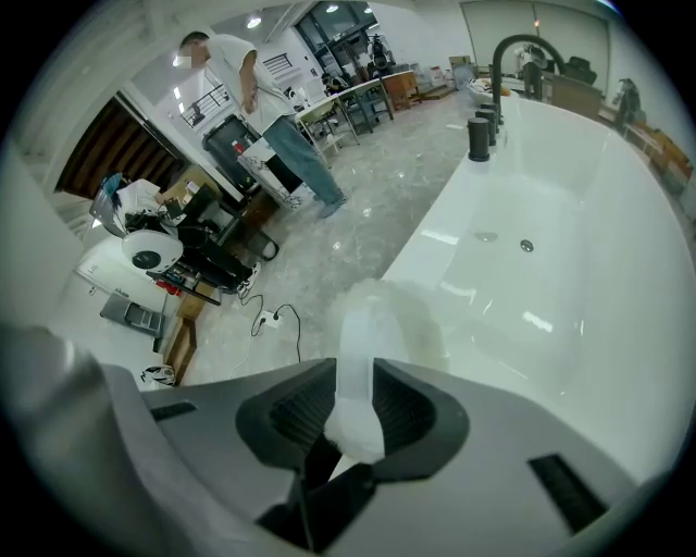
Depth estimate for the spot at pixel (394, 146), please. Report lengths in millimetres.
1566 millimetres

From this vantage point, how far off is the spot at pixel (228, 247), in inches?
69.0 inches

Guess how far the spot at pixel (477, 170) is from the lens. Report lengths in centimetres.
24.2 centimetres

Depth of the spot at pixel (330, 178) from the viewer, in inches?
47.0 inches

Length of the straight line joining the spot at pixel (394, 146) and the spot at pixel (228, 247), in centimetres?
233.6 centimetres

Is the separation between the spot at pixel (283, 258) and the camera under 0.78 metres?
no

